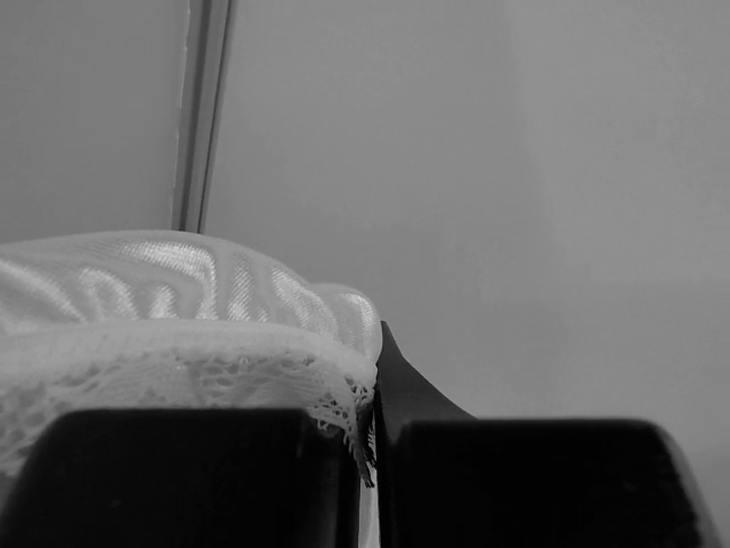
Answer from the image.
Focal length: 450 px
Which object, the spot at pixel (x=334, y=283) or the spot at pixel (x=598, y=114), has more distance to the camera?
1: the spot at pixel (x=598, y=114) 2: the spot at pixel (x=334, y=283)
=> 2
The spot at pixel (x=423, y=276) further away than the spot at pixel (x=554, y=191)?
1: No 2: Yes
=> 2
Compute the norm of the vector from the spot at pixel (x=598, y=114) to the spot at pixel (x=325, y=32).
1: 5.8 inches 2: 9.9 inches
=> 2
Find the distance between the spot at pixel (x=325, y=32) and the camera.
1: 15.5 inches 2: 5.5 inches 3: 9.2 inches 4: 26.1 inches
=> 1
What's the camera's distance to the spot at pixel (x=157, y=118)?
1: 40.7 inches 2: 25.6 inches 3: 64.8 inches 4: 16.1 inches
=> 4
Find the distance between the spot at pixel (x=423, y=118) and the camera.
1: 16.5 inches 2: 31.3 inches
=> 1
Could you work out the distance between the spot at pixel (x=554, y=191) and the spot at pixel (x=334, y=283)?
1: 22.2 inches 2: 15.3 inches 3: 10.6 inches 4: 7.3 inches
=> 3
